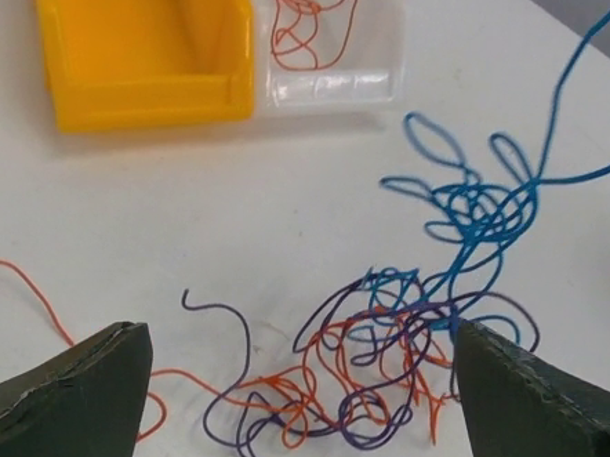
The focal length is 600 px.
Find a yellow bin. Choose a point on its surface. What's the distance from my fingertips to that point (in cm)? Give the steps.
Where the fingertips would meet: at (299, 336), depth ≈ 14.9 cm
Yellow bin: at (145, 14), depth ≈ 43.9 cm
Forward = object depth − fingertip depth = 43.9 − 14.9 = 29.0 cm
Right of the fingertips ≈ -11.6 cm
Down from the fingertips ≈ -20.0 cm
Total distance = √(forward² + right² + down²) = √(29.0² + (-11.6)² + (-20.0)²) = 37.1 cm
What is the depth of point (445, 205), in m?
0.439
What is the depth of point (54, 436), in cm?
9.5
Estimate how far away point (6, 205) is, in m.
0.338
